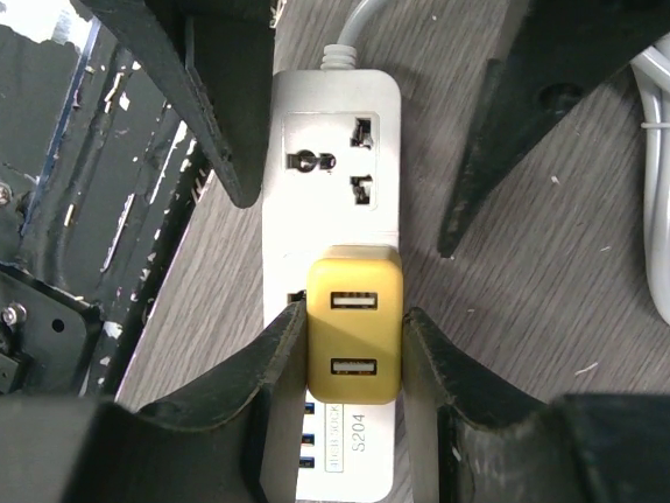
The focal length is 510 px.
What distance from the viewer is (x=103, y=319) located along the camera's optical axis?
0.238m

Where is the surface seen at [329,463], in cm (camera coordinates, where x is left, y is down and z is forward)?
(0.2, 8.0, 18.9)

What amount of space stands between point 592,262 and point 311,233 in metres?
0.110

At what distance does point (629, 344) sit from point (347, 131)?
138 millimetres

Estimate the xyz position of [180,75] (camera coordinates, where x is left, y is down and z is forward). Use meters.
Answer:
(0.036, -0.041, 0.121)

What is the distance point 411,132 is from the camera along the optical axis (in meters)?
0.199

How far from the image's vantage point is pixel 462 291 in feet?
0.665

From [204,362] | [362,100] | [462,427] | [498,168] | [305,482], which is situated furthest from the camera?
[204,362]

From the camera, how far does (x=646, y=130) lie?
0.173 m

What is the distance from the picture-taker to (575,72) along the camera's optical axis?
3.37 inches

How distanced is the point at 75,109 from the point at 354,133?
134mm

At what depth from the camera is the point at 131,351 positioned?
0.240m

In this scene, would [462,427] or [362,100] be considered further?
[362,100]

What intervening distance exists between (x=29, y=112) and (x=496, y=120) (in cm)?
21.1

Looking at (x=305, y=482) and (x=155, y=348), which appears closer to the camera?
(x=305, y=482)

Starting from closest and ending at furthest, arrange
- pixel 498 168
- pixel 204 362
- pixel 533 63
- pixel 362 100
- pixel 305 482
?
1. pixel 533 63
2. pixel 498 168
3. pixel 362 100
4. pixel 305 482
5. pixel 204 362

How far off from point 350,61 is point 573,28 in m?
0.123

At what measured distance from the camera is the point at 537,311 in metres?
0.197

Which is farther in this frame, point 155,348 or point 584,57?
point 155,348

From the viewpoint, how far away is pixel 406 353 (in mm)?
128

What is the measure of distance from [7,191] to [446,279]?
199mm

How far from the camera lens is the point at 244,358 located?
101 millimetres

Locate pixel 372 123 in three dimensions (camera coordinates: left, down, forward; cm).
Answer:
(-1.3, -4.3, 16.9)
